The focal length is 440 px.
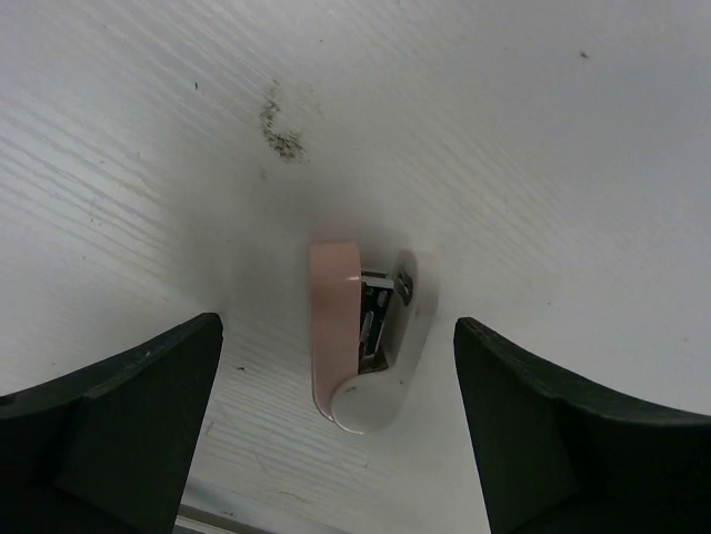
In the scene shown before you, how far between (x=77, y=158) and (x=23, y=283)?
0.046 metres

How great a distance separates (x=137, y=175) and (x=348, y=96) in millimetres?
67

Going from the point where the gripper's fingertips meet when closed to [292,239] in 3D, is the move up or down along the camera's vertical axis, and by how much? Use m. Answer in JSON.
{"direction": "up", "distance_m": 0.028}

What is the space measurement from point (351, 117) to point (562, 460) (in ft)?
0.344

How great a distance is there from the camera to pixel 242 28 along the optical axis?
0.118 metres

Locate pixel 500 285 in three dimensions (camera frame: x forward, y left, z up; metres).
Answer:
(0.166, -0.057, -0.004)

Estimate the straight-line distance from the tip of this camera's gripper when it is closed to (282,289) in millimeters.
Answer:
22

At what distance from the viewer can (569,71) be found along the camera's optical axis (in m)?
0.137

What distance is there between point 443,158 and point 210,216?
3.05 inches

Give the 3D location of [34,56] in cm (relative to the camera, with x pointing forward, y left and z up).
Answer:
(11.3, 8.3, 5.7)

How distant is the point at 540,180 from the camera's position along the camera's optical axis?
151mm

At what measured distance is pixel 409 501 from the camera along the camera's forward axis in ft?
0.690

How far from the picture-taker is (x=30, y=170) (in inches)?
4.87

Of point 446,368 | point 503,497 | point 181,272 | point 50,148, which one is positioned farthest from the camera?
point 446,368

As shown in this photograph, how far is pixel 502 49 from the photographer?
131 millimetres

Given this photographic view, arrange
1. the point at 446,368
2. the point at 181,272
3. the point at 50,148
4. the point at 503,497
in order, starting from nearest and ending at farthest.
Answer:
the point at 503,497 < the point at 50,148 < the point at 181,272 < the point at 446,368

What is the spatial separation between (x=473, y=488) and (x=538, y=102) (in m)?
0.179

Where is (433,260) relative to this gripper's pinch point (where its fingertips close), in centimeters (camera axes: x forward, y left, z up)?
(0.8, -3.5, 2.2)

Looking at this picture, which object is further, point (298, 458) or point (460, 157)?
point (298, 458)

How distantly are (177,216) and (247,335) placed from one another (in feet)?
0.160

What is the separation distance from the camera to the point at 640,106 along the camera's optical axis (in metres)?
0.145

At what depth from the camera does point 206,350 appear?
0.448ft

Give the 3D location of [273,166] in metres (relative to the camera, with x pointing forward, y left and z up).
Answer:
(0.134, 0.024, 0.033)

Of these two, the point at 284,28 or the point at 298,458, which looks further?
the point at 298,458

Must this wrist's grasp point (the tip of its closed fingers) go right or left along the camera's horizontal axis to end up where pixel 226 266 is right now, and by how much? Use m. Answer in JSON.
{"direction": "left", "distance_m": 0.036}

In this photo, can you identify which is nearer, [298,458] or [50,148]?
[50,148]

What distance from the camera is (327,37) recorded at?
122mm
